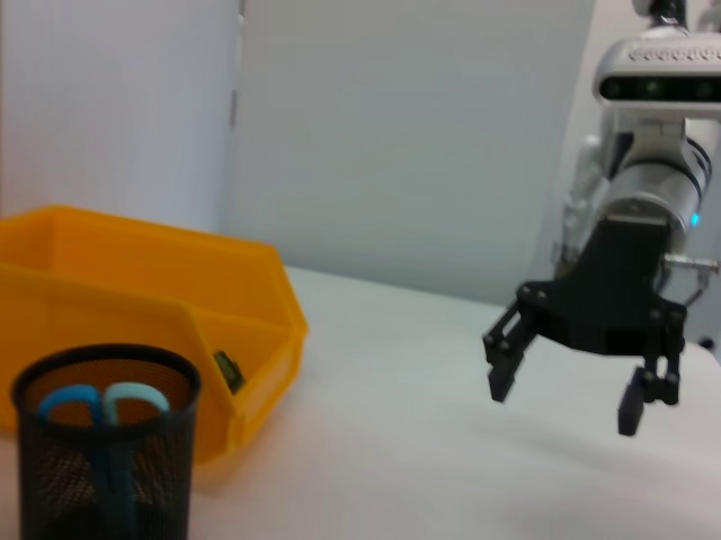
Prompt: The spot at pixel <459, 491> is how far from the camera in m?
Response: About 0.448m

Prompt: How far is the spot at pixel <192, 244> from me, looking through this camera in m?
Response: About 0.511m

Prompt: Distance from camera to the spot at pixel <376, 456>: does it exceed 0.78m? Answer yes or no.
Response: No

Prompt: Say the depth of the spot at pixel <104, 228>. [m]
Response: About 0.524m

Prompt: How far does the spot at pixel <168, 478> lie from the point of view of this shot in m?
Response: About 0.322m

Prompt: How far do you reckon the spot at pixel <168, 478> is from the spot at pixel <269, 50> in m?
Response: About 0.603m

Prompt: depth from camera for the spot at pixel <23, 190>
[m]
Response: About 0.506m

